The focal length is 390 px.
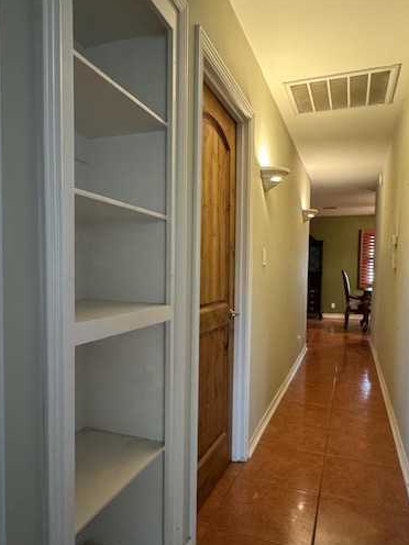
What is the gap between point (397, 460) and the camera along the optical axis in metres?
2.40

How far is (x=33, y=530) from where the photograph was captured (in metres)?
0.80

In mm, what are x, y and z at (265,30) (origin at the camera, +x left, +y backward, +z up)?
(-336, -2213, 1339)

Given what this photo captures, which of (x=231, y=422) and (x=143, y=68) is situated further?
(x=231, y=422)

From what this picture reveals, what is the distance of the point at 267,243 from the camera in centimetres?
298

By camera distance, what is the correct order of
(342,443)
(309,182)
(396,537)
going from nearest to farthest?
(396,537)
(342,443)
(309,182)

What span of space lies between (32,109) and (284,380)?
3.48 metres

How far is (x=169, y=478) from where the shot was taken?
136 cm

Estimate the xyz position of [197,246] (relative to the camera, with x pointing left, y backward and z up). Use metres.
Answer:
(0.03, -1.59, 0.10)

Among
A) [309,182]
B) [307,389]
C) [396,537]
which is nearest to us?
[396,537]

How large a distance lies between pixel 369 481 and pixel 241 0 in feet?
8.66

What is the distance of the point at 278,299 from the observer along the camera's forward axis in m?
3.51

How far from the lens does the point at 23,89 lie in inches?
30.8

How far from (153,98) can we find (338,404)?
3.01m

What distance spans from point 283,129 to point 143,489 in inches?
122

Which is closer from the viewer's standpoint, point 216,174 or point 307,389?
point 216,174

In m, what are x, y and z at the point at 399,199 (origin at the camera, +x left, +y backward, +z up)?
(-1.62, -3.27, 0.60)

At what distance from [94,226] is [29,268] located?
0.69 metres

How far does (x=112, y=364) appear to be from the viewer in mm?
1441

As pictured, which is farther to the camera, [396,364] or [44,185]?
[396,364]

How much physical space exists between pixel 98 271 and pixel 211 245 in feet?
2.40

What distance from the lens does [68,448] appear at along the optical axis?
87cm

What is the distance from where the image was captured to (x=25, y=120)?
2.59ft
